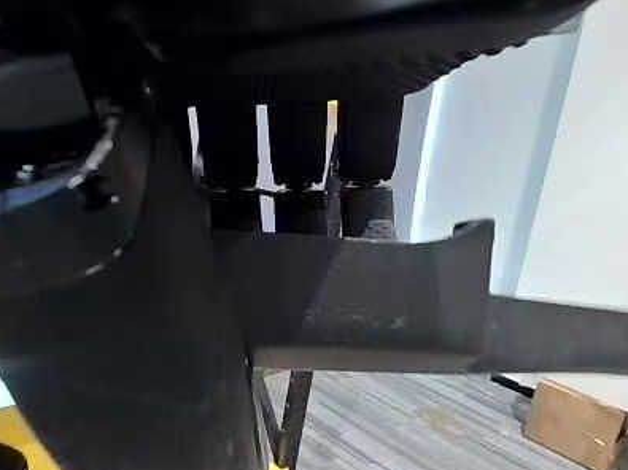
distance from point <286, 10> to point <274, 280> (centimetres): 5.1
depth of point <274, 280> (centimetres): 9.2
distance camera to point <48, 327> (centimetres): 6.4
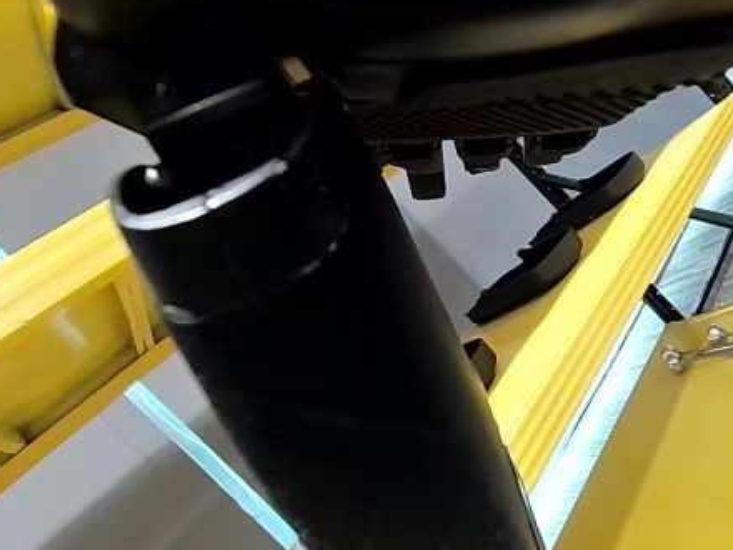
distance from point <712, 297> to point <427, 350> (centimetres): 157.3
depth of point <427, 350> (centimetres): 6.9
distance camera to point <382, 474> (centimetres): 7.1
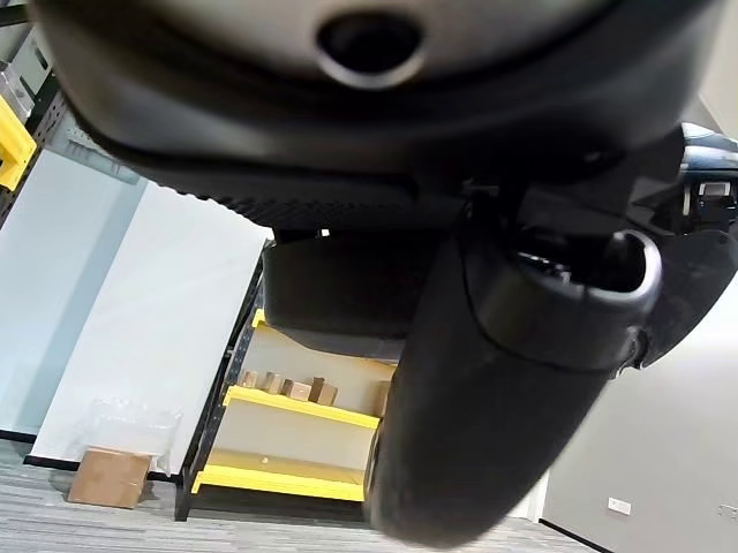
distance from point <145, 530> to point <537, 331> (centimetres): 157.8
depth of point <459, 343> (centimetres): 7.7
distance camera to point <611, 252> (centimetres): 7.3
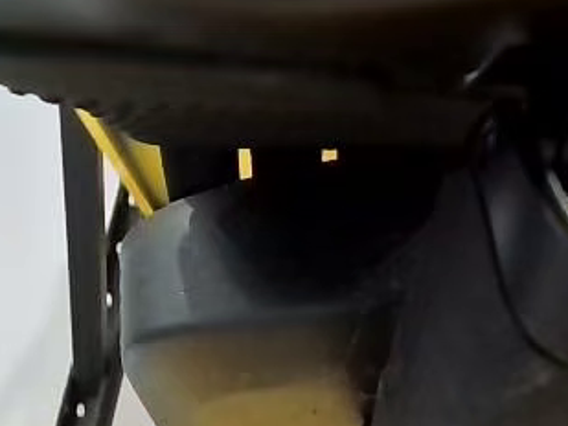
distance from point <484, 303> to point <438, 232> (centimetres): 1.3
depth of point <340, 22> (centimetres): 5.8
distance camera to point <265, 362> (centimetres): 9.9
